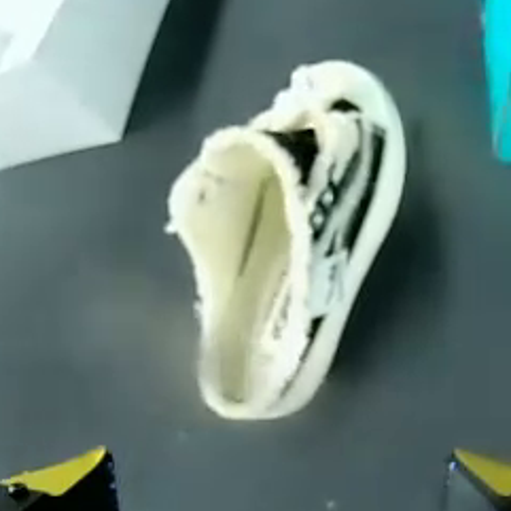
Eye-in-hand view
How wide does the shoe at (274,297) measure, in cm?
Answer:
Approximately 14 cm.
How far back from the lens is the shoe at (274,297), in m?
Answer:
Approximately 0.30 m.
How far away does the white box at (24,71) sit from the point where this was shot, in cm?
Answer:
Approximately 29 cm.
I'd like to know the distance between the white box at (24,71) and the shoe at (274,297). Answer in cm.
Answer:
Approximately 28 cm.
